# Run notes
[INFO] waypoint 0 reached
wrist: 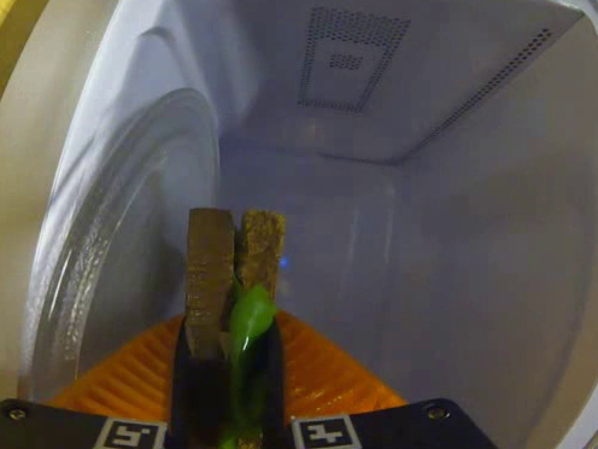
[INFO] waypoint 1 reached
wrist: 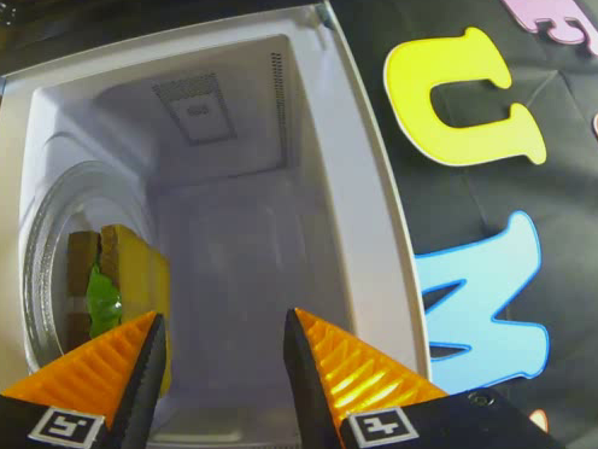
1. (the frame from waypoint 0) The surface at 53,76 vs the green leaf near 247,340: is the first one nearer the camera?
yep
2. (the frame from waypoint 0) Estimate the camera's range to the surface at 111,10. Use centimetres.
10
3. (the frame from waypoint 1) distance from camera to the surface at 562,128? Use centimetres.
68
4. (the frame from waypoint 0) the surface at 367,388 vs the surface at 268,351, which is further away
surface at 268,351
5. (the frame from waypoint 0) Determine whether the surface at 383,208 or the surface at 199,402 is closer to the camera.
surface at 199,402
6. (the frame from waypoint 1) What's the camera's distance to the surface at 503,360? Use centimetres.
56
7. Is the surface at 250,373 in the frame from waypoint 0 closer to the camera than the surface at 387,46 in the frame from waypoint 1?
yep
